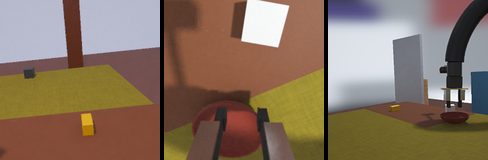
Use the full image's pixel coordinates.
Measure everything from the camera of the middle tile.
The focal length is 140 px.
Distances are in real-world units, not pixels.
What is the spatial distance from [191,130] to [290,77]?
0.649ft

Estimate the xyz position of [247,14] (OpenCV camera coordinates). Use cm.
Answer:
(0.3, -6.3, 14.0)

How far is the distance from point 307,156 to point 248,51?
0.24m

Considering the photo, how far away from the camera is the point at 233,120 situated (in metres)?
0.24

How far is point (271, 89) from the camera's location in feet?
0.72

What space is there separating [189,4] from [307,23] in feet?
0.47

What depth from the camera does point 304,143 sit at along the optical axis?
0.27 m

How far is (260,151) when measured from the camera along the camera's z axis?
280 millimetres

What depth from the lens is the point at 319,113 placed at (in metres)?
0.23

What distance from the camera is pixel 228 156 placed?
0.809ft

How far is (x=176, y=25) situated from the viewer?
185 millimetres

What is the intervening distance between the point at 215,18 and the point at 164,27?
0.222 feet

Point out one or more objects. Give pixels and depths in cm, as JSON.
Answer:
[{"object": "cube", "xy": [263, 22], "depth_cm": 14.3}, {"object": "bowl", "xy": [237, 129], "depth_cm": 25.2}]

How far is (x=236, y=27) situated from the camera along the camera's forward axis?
182 millimetres

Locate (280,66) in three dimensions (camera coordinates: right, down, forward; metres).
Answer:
(0.051, -0.019, 0.202)
